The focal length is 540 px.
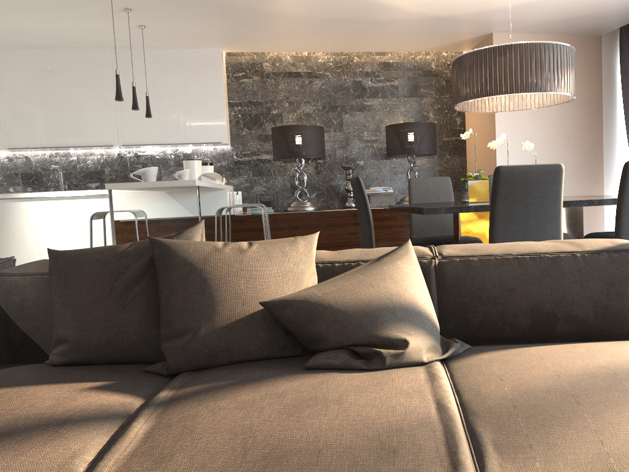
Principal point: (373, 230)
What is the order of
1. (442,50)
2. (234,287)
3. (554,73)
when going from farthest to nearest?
(442,50) → (554,73) → (234,287)

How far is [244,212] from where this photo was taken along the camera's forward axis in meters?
6.12

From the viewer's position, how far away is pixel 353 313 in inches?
53.0

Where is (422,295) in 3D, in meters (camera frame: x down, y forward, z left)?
(0.18, 1.48, -0.13)

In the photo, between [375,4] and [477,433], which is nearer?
[477,433]

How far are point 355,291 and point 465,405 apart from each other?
0.43m

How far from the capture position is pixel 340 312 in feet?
4.42

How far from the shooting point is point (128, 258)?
155 cm

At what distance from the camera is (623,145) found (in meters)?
6.24

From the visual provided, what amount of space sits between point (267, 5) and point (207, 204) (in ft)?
6.91

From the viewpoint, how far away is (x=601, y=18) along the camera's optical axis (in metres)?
5.46

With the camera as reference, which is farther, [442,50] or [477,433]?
[442,50]

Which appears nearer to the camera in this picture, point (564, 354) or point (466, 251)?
point (564, 354)

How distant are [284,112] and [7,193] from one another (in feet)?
10.4

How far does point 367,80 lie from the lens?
655cm

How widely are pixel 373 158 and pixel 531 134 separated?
187cm

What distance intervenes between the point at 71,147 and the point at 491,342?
5570mm

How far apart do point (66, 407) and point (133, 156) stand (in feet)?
18.2

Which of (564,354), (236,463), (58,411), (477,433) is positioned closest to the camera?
(236,463)

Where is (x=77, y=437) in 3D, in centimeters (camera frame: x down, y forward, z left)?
(40, 104, 57)

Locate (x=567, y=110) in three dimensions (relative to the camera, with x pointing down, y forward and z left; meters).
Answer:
(-1.34, 6.04, -2.17)

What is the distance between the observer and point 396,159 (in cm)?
667

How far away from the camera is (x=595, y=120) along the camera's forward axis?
6.13 metres
